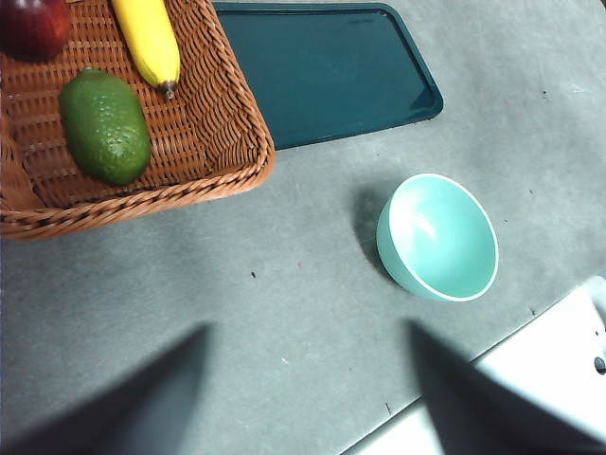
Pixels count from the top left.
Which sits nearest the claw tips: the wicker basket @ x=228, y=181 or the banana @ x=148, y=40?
the wicker basket
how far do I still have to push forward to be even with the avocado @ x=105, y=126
~18.5 centimetres
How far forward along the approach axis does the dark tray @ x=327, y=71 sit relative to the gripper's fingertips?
~39.6 centimetres
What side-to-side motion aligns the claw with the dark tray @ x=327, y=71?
right 1.7 centimetres
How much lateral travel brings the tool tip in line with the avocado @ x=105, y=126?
left 13.6 centimetres
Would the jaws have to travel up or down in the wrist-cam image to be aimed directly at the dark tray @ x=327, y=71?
up
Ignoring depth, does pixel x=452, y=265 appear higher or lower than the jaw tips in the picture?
higher
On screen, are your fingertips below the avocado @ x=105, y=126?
yes
